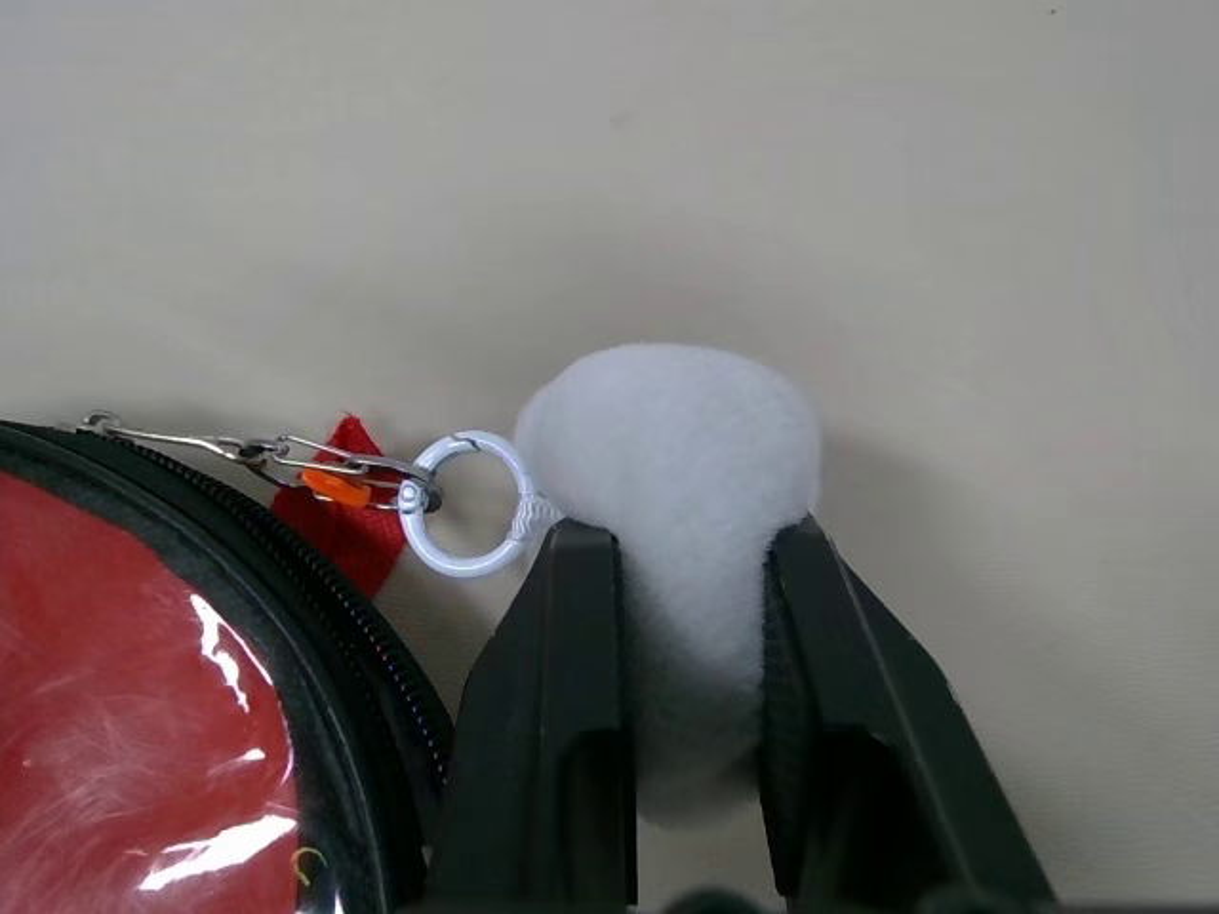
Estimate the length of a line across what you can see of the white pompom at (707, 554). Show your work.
Actual size ≈ 4.1 cm
Edges: (636, 345), (759, 705)
Apparent size = √((759 - 636)² + (705 - 345)²) = 380 px
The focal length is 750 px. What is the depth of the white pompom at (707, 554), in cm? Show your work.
Depth = focal length × actual size / apparent size = 750 × 4.1 / 380 = 8.1 cm
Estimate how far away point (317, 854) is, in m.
0.105
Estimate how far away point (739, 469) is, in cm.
7.6
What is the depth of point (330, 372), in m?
0.143
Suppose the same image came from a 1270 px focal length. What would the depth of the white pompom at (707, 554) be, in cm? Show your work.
Depth = focal length × actual size / apparent size = 1270 × 4.1 / 380 = 13.7 cm
